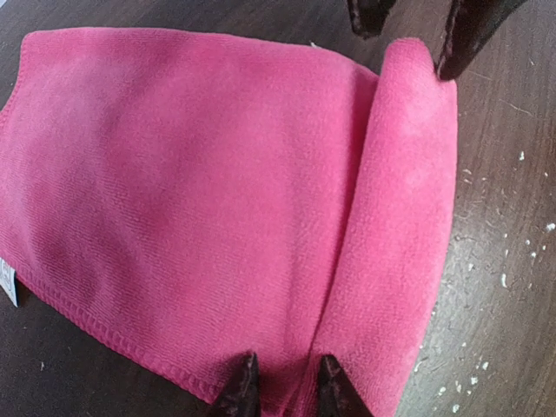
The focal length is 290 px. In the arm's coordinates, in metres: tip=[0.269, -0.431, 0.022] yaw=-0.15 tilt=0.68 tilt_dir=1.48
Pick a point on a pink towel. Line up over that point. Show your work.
Pink towel: pixel (217, 197)
Spot straight below the gripper: (288, 368)
Error right in the picture ≈ -0.025 m
Error up in the picture ≈ 0.060 m
Picture right, in the arm's axes = (cos(yaw), sin(yaw)) = (cos(-0.15), sin(-0.15)) = (0.989, -0.149)
Picture up, in the arm's axes = (-sin(yaw), cos(yaw)) = (0.149, 0.989)
Move = error right × picture right + error up × picture up = -0.025 × (0.989, -0.149) + 0.060 × (0.149, 0.989) = (-0.016, 0.063) m
Goal = tip + move = (0.269, -0.431) + (-0.016, 0.063) = (0.253, -0.368) m
Distance to move = √((-0.016)² + 0.063²) = 0.065 m
Lined up to begin with (within 0.02 m)? 0.065 ≥ 0.02, so no
